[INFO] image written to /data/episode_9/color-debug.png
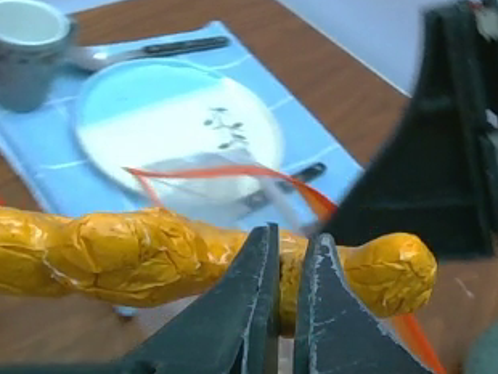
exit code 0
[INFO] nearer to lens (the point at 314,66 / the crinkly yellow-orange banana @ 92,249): crinkly yellow-orange banana @ 92,249
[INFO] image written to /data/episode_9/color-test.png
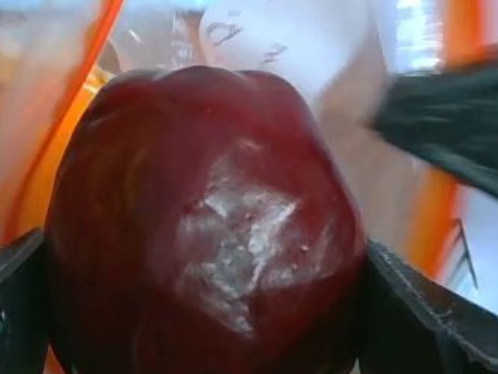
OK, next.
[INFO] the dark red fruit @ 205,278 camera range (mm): 106
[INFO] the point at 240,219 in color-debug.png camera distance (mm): 586
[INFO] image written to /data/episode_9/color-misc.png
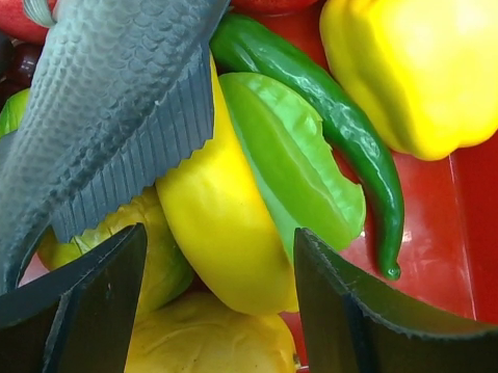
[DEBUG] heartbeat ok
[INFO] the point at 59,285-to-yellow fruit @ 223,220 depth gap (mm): 48
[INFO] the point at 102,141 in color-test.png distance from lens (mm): 118
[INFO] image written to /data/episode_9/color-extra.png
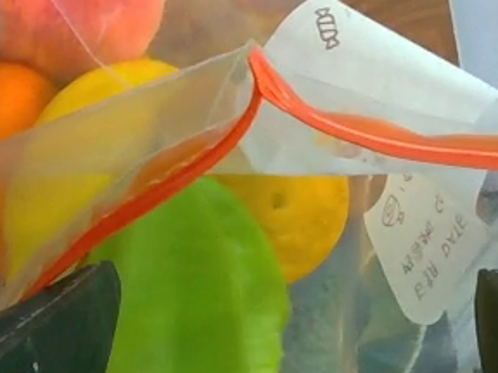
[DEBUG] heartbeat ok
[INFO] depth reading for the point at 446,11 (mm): 601
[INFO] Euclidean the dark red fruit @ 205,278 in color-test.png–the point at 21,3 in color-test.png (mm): 266
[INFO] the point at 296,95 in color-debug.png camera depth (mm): 752
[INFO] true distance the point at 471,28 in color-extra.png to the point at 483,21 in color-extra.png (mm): 15
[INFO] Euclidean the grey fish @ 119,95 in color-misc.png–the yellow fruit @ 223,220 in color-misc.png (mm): 53
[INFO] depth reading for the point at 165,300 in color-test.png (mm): 104
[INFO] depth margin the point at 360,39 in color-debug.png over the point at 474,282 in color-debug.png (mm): 284
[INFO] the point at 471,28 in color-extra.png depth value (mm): 667
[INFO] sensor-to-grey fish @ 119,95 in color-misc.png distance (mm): 126
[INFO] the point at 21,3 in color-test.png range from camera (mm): 313
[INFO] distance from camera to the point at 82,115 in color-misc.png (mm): 129
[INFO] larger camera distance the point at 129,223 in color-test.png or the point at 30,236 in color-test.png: point at 30,236 in color-test.png
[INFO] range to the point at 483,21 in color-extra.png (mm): 656
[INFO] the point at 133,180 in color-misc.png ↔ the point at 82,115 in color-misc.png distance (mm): 26
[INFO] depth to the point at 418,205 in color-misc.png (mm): 229
